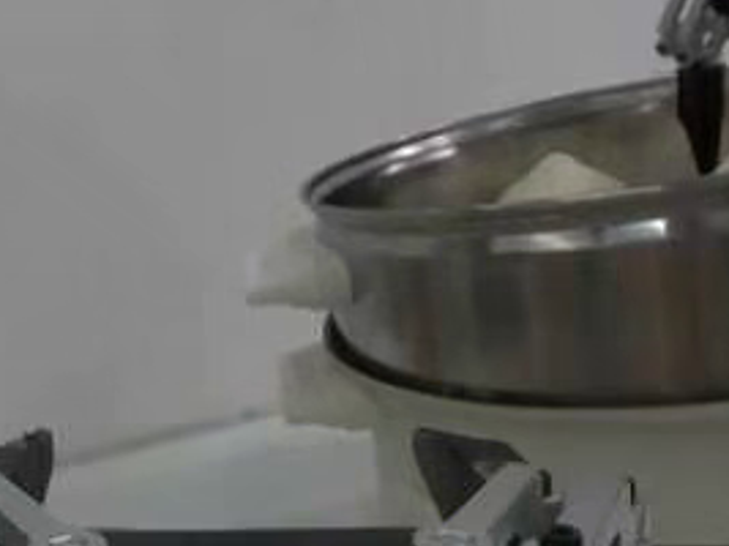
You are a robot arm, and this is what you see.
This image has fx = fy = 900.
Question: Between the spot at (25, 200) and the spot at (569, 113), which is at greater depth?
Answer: The spot at (25, 200) is more distant.

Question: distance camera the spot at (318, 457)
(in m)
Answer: Maybe 0.681 meters.

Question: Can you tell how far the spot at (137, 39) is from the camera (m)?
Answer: Maybe 0.660 meters.

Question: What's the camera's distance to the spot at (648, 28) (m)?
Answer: 0.760 meters from the camera.

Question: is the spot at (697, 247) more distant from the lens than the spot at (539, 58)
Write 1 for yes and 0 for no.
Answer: 0

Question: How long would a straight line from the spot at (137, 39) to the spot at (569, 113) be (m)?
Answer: Approximately 0.317 meters.

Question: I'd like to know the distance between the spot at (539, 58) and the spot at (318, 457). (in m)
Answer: Close to 0.357 meters.

